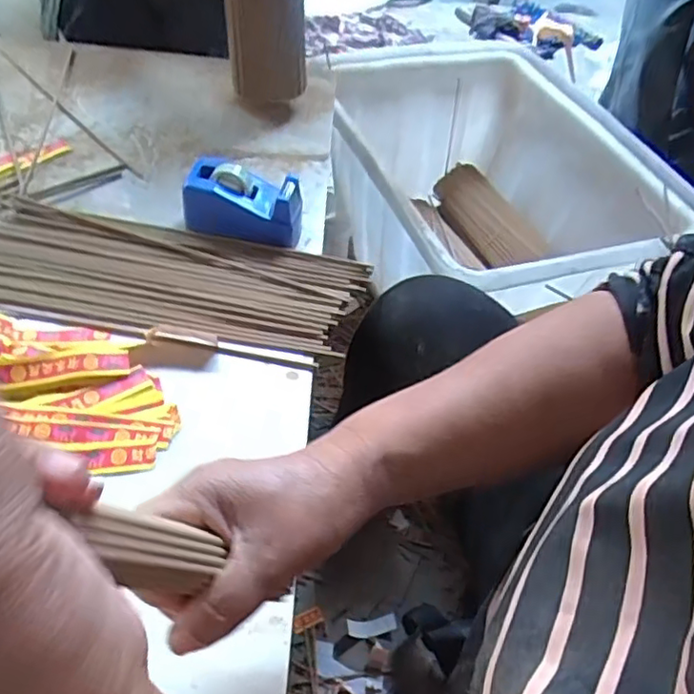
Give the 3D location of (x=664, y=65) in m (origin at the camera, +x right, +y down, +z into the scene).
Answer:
(0.567, -0.498, 1.189)

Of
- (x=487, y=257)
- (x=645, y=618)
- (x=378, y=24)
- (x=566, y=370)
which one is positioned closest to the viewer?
(x=645, y=618)

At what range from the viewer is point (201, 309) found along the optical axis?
19.43 inches

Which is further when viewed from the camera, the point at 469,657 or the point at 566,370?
the point at 469,657

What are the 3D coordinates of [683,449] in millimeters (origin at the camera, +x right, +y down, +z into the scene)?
(115, 36, 213)

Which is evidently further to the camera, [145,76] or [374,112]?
[374,112]

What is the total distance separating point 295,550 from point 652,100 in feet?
4.281

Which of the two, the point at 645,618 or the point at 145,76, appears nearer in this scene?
the point at 645,618

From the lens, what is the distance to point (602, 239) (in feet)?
3.440

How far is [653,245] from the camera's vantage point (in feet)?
2.619

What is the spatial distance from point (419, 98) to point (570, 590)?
107.4cm

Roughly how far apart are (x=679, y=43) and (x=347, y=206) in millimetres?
652

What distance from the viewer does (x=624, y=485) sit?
0.222m

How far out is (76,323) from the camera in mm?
476

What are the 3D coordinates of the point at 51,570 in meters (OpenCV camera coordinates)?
(-0.064, 0.048, 0.126)

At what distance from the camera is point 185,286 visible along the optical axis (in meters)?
0.507

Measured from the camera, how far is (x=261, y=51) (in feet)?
2.228

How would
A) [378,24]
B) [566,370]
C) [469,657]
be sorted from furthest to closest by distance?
[378,24]
[469,657]
[566,370]

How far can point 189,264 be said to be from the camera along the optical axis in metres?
0.521

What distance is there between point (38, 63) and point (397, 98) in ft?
1.993

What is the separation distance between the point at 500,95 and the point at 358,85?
259mm

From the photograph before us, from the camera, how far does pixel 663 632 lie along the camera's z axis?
196mm

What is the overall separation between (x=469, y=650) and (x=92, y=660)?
0.304 metres
